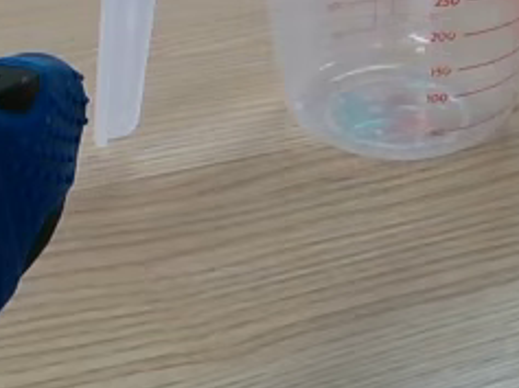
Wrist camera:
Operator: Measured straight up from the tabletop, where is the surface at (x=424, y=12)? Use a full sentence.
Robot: Relative to the tabletop, the height of the surface at (x=424, y=12) is 5.3 centimeters.
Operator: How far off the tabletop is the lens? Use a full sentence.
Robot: The lens's height over the tabletop is 14.6 centimeters.
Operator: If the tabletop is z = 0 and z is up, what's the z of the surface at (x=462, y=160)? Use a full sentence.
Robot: Measured up from the tabletop, the surface at (x=462, y=160) is at 0.0 centimeters.
